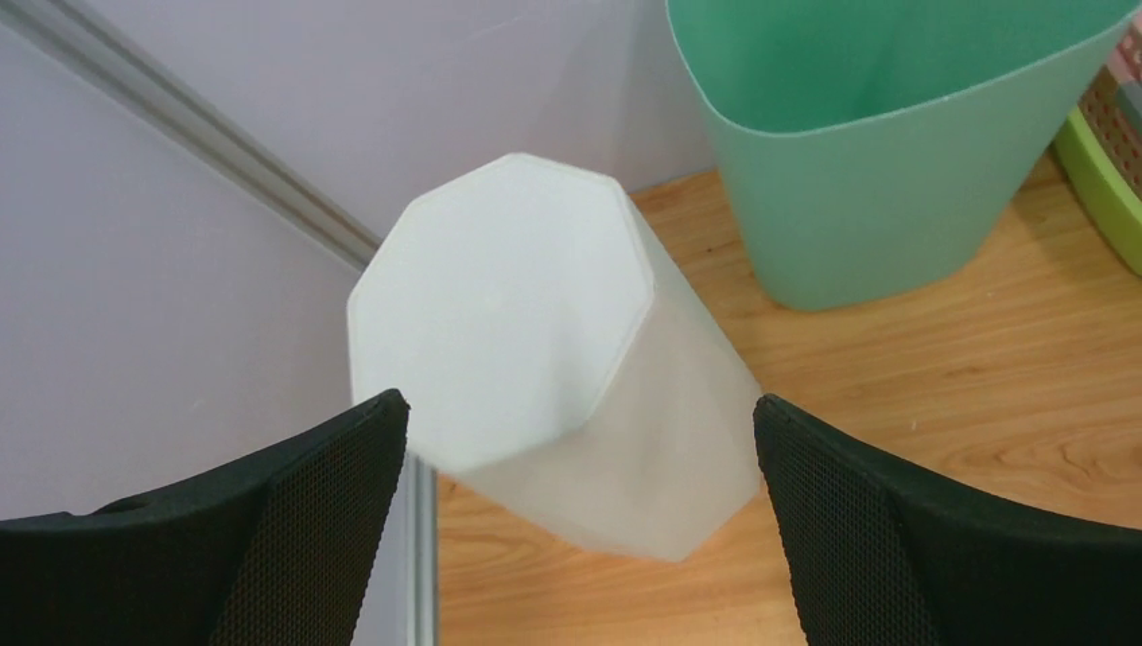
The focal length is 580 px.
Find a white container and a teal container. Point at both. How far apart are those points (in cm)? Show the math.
White container: at (533, 323), depth ≈ 25.8 cm
Teal container: at (942, 104), depth ≈ 26.4 cm
Difference across the image ≈ 21.2 cm
Depth difference = 26.4 − 25.8 = 0.6 cm
Total distance = √(difference across the image² + depth difference²) = √(21.2² + 0.6²) = 21.2 cm
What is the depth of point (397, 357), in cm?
27.4
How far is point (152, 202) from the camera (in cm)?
41.0
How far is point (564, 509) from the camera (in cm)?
30.1
